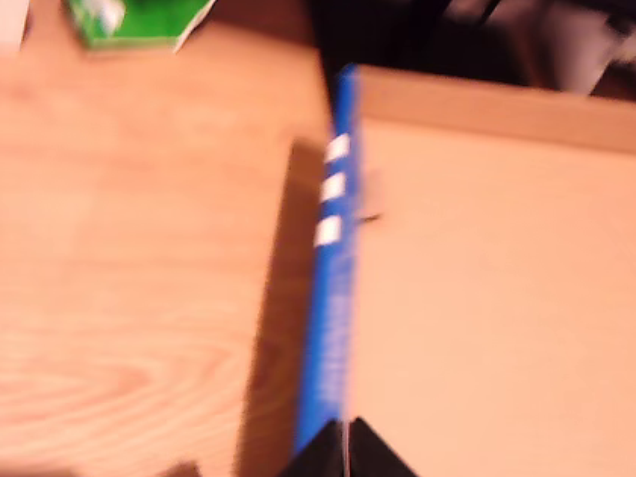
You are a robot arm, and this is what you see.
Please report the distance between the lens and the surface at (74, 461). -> About 10.1 in
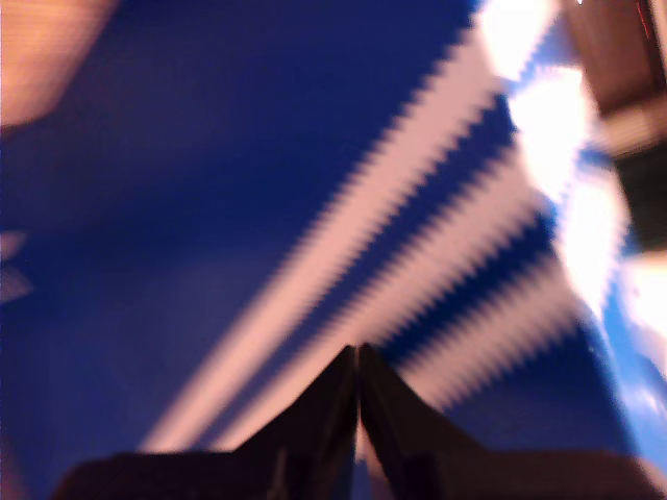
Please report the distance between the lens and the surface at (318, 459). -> About 3.0 in
